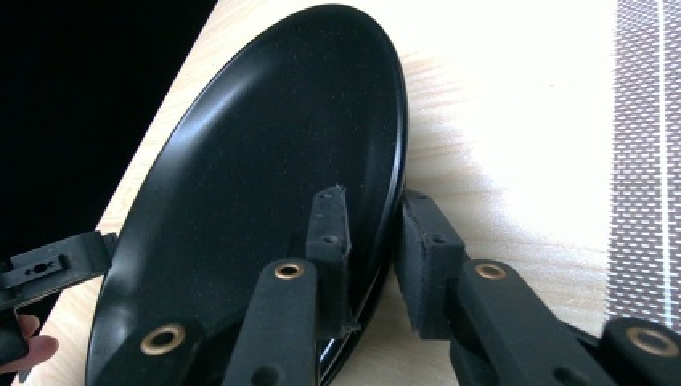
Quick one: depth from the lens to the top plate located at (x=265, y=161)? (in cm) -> 20.2 centimeters
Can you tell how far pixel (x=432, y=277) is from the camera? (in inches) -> 2.9 inches
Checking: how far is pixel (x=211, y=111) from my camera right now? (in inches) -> 9.6 inches
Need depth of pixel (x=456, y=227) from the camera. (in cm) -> 14.0 centimeters
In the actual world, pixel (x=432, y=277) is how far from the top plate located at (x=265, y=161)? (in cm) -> 14.7 centimeters
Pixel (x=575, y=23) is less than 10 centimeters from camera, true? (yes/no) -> no
